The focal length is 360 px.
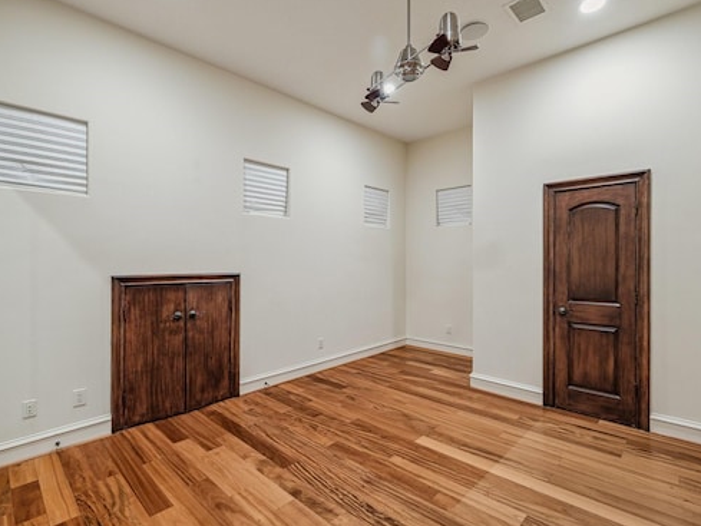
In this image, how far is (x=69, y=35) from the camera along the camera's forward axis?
2.82 m

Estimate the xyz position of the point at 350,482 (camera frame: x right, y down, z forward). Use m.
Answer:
(0.00, 1.37, 2.24)

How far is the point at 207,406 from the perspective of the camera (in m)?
3.43

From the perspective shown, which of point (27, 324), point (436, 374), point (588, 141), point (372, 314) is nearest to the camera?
point (27, 324)

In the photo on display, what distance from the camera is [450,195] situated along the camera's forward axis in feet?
17.7

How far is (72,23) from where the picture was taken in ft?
9.33

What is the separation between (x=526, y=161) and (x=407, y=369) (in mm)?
2751

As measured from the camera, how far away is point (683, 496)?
203 centimetres

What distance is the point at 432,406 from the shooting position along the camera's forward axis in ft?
11.1

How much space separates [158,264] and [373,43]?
2709mm

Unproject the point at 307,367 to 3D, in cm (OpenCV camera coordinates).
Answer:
(-51, 127, 437)

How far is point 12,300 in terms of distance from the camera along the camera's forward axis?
253 centimetres

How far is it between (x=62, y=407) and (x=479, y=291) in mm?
3777

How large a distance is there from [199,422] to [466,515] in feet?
7.41

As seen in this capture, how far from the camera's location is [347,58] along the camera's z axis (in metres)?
3.51

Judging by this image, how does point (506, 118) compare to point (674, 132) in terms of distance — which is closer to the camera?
point (674, 132)

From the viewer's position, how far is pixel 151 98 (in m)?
3.24

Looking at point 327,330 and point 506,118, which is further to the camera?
point 327,330

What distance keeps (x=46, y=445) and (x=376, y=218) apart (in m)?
4.28

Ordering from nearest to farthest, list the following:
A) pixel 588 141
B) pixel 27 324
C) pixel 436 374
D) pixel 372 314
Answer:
pixel 27 324
pixel 588 141
pixel 436 374
pixel 372 314

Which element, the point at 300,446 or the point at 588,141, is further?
the point at 588,141

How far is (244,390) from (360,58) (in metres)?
3.47

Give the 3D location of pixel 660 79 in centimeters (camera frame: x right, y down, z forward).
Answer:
(246, -145, 286)
